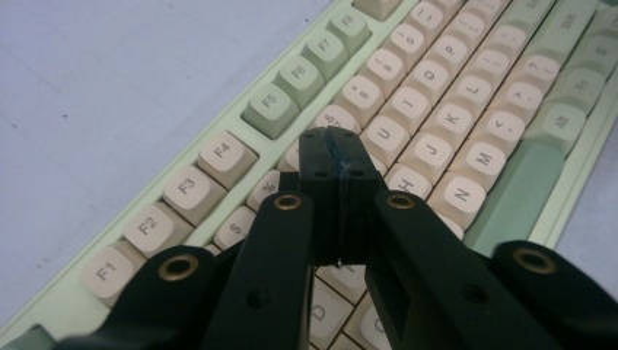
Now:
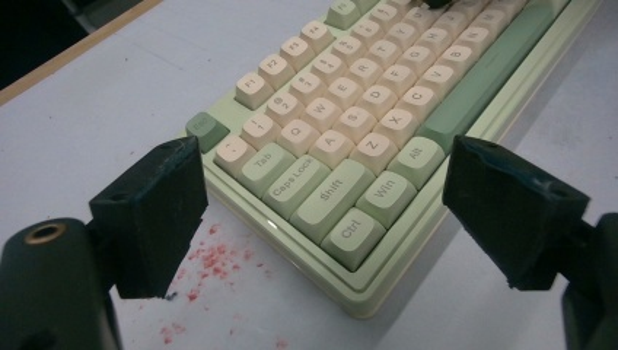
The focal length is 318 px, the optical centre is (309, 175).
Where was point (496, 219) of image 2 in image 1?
on the gripper
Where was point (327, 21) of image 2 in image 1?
[245, 116]
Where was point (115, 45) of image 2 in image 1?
out of view
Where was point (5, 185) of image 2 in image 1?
out of view
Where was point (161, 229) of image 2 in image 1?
on the gripper
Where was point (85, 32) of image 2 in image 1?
out of view
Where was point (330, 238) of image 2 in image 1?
out of view
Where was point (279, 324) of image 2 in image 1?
out of view
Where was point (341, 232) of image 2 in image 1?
out of view
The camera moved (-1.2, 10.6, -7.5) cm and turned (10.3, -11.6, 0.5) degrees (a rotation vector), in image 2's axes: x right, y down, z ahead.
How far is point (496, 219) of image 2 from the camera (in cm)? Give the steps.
Match in image 1: it moves with the camera, so can't triangulate
Estimated depth ~ 7.9 cm
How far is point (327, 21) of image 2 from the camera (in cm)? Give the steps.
Match in image 1: (245, 116)
Lens distortion: small
Without the rotation = (245, 116) rotated by (-10.3, 11.6, -0.5) degrees = (311, 175)
Parallax in y = 175 - 21 = 154 px
Pixels from centre = 175 - 175 = 0 px
Depth = (focal length * move down - pixels from centre * move ahead) / parallax = (318 * 10.6 - 0 * (-7.5)) / 154 = (3370.8 - 0) / 154 = 3370.8 / 154 = 21.9 cm
